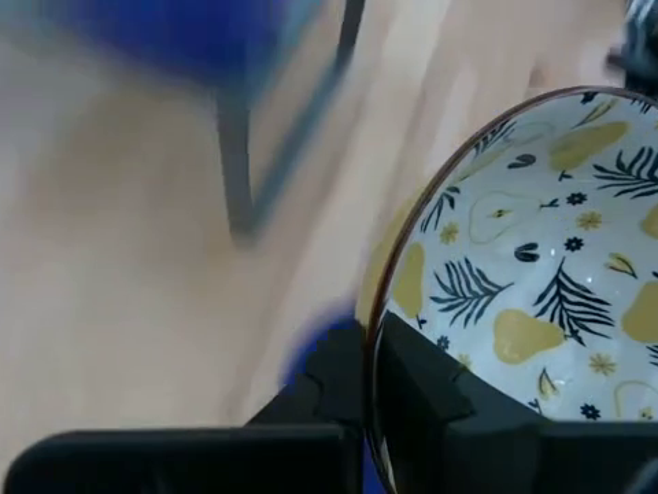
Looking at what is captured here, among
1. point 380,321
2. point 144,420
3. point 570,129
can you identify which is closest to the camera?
point 380,321

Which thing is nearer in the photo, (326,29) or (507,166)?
(507,166)

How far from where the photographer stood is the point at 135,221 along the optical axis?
298 millimetres

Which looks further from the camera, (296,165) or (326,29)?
(326,29)

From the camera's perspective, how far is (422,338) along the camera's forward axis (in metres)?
0.089

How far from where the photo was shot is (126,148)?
12.98 inches

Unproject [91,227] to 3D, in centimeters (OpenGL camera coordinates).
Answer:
(-15.7, 1.3, -28.9)

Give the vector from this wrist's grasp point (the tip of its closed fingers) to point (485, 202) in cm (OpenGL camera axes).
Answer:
(4.1, 3.4, -2.9)

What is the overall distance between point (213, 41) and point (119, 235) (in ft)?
0.508

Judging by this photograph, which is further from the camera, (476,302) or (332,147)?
(332,147)

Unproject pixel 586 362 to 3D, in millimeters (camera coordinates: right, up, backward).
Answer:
(86, -39, -149)

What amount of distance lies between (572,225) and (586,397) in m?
0.057

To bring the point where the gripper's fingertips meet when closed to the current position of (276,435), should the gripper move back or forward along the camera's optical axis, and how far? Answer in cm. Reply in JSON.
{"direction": "back", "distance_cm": 7.4}

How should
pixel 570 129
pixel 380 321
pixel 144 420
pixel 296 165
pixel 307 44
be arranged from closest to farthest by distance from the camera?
pixel 380 321 < pixel 570 129 < pixel 144 420 < pixel 296 165 < pixel 307 44

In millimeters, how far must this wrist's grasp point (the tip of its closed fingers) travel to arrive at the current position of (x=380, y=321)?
12

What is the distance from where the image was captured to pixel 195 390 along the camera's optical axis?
0.254 m

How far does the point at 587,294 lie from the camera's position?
0.152 meters

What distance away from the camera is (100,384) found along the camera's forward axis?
0.244 metres

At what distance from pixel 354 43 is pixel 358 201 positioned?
0.179 metres

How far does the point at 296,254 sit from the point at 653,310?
209 millimetres

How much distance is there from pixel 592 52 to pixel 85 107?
0.527 meters

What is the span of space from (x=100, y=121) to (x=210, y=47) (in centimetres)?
18.9

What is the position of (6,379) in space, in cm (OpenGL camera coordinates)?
(-17.6, -7.2, -23.5)

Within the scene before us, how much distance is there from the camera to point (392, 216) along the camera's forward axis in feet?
1.128

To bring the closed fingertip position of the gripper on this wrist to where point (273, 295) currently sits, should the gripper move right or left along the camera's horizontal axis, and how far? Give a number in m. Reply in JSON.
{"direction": "left", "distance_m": 0.045}

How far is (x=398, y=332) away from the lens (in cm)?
9.2

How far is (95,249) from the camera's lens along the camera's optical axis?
28.3 cm
